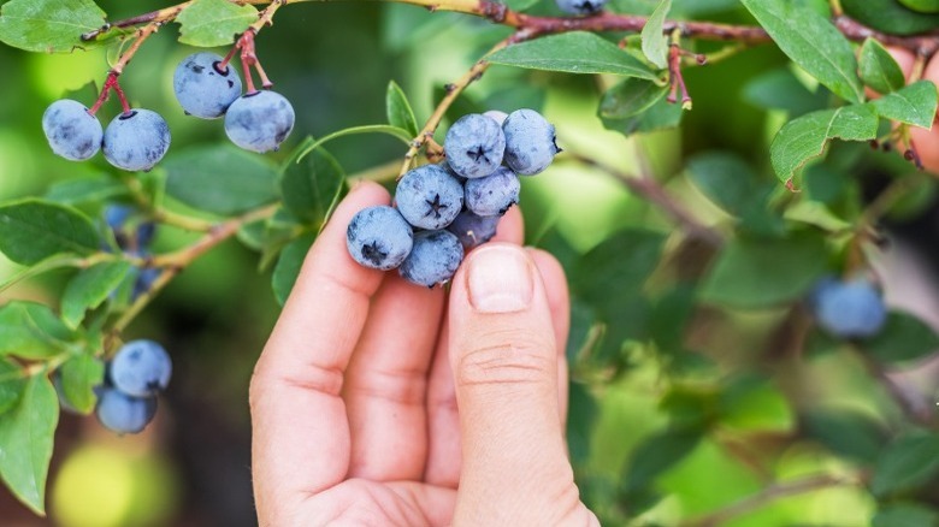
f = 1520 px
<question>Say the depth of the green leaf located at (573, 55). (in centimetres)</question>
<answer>around 25.9 cm</answer>
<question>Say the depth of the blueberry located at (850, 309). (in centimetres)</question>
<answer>around 36.2 cm</answer>
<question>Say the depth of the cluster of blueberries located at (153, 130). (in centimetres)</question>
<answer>around 25.1 cm</answer>
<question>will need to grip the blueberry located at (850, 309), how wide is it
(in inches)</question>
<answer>around 0.6 in</answer>
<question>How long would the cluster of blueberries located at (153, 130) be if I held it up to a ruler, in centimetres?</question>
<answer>around 4.0 cm</answer>
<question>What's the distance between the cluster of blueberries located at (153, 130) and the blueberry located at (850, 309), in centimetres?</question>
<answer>around 18.4 cm</answer>
